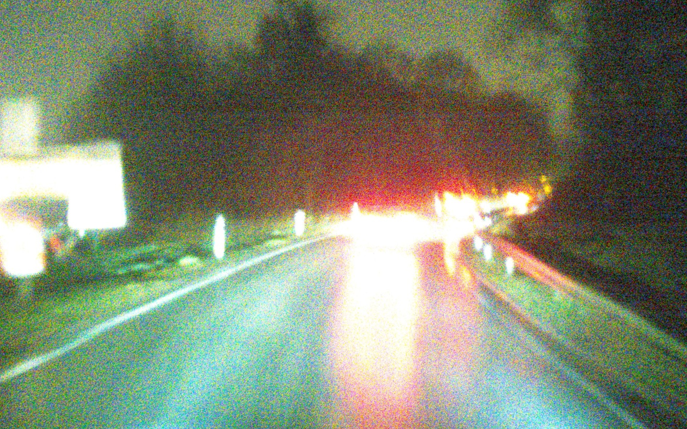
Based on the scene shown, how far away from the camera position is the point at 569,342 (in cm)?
772

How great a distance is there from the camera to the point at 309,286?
12.0 metres

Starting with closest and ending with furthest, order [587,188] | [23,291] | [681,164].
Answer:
[23,291], [681,164], [587,188]

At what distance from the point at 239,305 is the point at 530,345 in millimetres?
4387

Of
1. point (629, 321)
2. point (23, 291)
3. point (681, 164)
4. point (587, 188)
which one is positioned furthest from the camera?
point (587, 188)

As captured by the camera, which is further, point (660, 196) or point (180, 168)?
point (180, 168)

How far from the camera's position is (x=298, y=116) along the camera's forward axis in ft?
133

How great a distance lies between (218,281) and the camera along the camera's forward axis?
42.7ft

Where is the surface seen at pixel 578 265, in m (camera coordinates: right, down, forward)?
(6.70, 1.38, 18.24)

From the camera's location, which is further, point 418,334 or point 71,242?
point 71,242

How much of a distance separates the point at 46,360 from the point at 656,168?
44.7 feet

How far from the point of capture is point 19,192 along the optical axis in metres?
9.88

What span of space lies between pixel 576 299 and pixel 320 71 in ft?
98.5

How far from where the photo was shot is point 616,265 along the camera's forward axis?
15.0 metres

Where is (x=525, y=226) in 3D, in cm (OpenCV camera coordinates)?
(1173, 74, 4127)

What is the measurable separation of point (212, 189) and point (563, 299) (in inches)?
991

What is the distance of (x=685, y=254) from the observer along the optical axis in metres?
12.2

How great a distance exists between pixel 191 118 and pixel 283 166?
9575 millimetres

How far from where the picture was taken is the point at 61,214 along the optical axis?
30.8 meters

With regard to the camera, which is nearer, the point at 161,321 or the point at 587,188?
the point at 161,321

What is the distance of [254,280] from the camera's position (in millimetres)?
12864

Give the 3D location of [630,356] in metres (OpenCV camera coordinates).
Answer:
(2.97, 1.40, 6.65)

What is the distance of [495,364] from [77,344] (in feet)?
14.8
